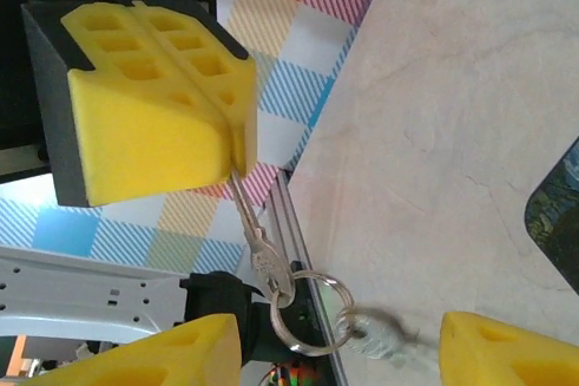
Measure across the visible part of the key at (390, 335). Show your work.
True size ≈ 3.7 cm
Edges: (383, 359), (396, 317)
Apparent size = √((396 - 383)² + (359 - 317)²) = 44 px
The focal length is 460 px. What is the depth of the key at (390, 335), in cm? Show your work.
Depth = focal length × true size / apparent size = 460 × 3.7 / 44 = 38.7 cm
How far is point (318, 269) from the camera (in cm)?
55.6
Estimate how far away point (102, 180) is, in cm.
11.2
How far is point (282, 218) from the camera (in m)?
0.711
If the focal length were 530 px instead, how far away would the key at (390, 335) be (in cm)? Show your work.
Depth = focal length × true size / apparent size = 530 × 3.7 / 44 = 44.6 cm
